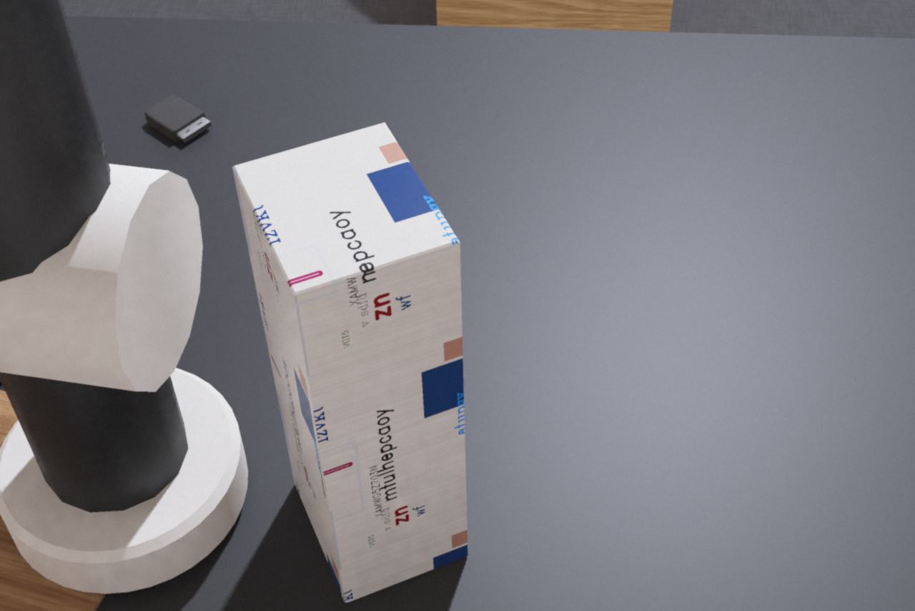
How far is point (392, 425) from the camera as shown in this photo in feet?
1.723

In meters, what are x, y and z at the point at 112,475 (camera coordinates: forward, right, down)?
(0.581, -0.158, 0.078)

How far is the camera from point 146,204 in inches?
19.54

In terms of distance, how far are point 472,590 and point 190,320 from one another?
187 mm

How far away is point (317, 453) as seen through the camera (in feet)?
1.733

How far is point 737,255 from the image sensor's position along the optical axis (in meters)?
0.761

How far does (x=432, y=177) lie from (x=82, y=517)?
323 millimetres

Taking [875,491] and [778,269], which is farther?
[778,269]

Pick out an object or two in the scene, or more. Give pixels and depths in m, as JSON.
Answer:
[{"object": "plug", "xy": [177, 119], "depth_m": 0.843}]

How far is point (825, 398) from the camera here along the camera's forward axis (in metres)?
0.686

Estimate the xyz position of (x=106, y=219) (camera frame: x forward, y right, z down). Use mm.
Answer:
(484, -133, -33)

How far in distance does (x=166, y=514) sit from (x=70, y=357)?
0.132 metres

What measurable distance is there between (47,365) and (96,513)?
0.122 m

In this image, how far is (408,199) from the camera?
481 millimetres

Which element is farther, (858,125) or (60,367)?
(858,125)

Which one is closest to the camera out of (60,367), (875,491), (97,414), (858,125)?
(60,367)

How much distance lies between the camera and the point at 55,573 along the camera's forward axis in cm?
60.2

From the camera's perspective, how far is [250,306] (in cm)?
74.0
